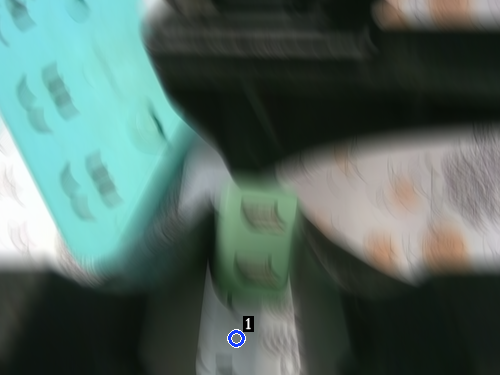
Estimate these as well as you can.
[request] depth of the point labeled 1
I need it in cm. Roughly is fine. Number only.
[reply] 15
